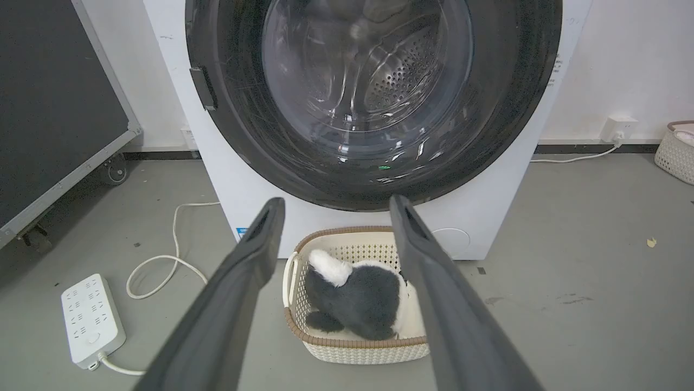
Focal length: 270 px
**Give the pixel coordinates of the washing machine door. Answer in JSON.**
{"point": [515, 109]}

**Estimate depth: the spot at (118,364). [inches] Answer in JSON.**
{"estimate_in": 20.6}

